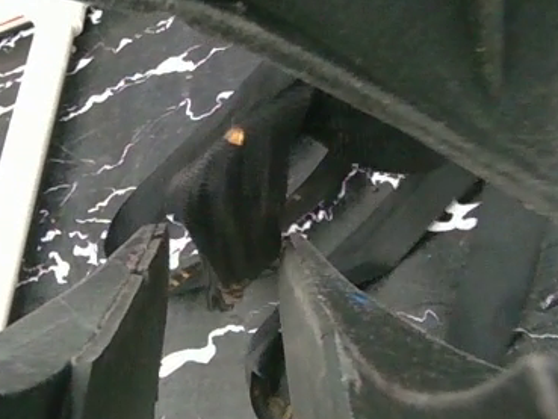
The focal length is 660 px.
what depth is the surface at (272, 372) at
around 11.3 in
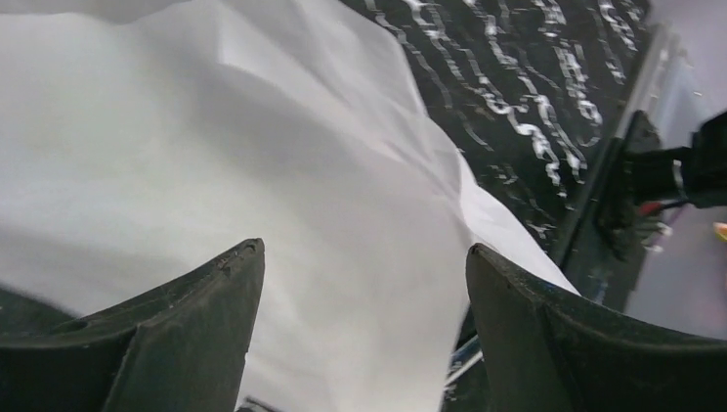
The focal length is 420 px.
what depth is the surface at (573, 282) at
around 17.8 in
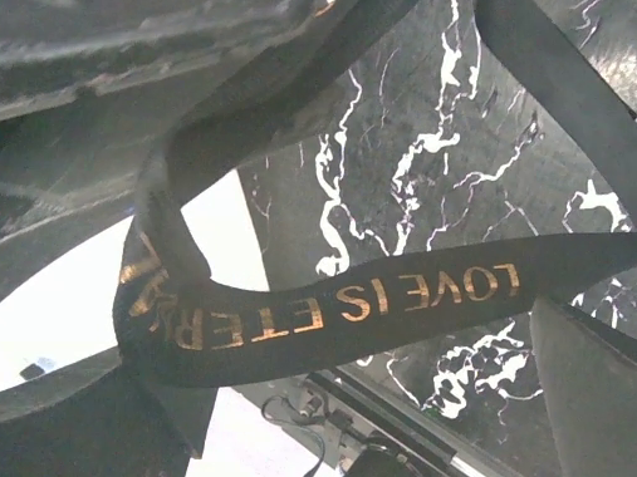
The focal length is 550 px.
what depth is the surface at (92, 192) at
around 4.6 in
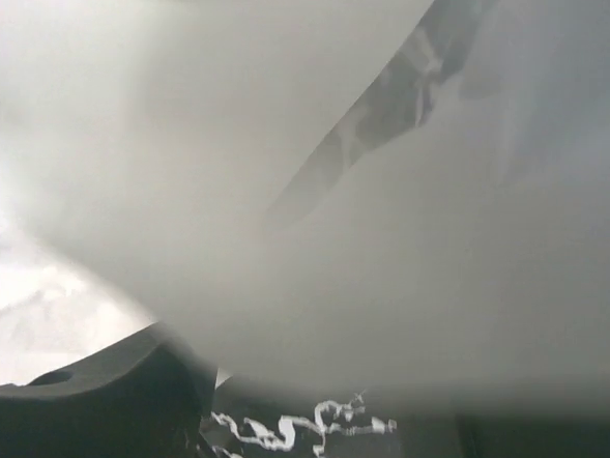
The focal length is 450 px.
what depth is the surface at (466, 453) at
around 2.9 in
